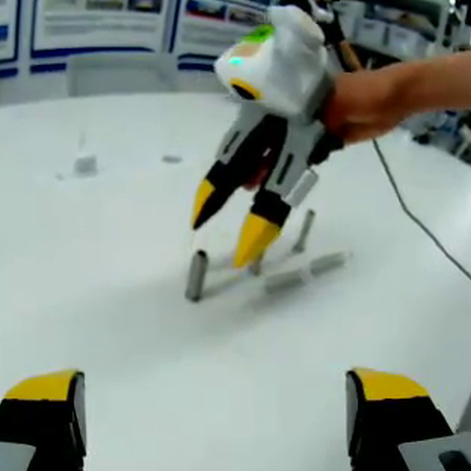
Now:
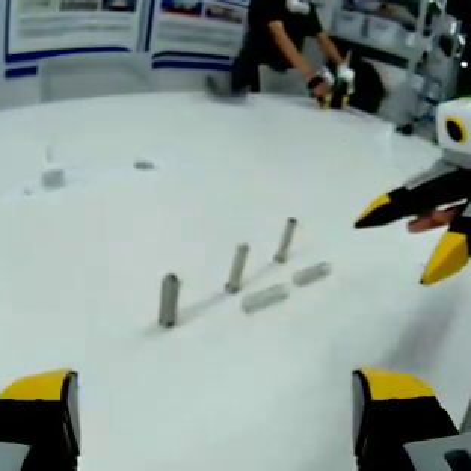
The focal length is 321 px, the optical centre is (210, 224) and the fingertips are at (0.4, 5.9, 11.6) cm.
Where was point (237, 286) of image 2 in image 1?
[259, 269]
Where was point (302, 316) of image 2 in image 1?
[318, 304]
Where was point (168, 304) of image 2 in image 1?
[195, 279]
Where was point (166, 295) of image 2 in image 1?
[195, 270]
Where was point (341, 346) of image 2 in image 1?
[354, 331]
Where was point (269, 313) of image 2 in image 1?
[288, 297]
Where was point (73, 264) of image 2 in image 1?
[102, 244]
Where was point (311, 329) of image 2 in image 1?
[327, 314]
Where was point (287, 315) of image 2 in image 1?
[304, 299]
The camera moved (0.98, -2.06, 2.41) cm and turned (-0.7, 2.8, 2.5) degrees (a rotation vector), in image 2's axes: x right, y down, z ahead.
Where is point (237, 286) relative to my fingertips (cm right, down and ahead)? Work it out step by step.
Same point in image 1: (259, 269)
Lens distortion: small
Without the rotation = (259, 269) rotated by (0.7, -2.8, -2.5) degrees = (245, 263)
Parallax in y = 263 - 286 = -23 px
Pixels from centre = 263 - 224 = 39 px
Depth = (focal length × move down - pixels from centre × move ahead) / parallax = (321 × (-2.06) - 39 × 2.41) / (-23) = (-661.26 - 93.99) / (-23) = -755.25 / (-23) = 32.8 cm
Right of the camera = (x - centre x) × depth / focal length = (237 - 210) × 32.8 / 321 = 2.8 cm
Down from the camera = (y - centre y) × depth / focal length = (286 - 224) × 32.8 / 321 = 6.3 cm
Offset = (right, down, depth) - fingertips = (2.8, 6.3, 32.8) - (0.4, 5.9, 11.6) = (2.4, 0.4, 21.2) cm
Is that point where the fingertips would close? no
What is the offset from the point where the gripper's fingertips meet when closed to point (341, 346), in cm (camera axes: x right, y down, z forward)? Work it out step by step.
Same point in image 1: (354, 331)
Lens distortion: too large to triangulate
Estimated depth ≈ 28.4 cm
Right of the camera ≈ 13.1 cm
Down from the camera ≈ 12.1 cm
Offset = (right, down, depth) - fingertips = (13.1, 12.1, 28.4) - (0.4, 5.9, 11.6) = (12.7, 6.2, 16.8) cm
Is that point where the fingertips would close? no
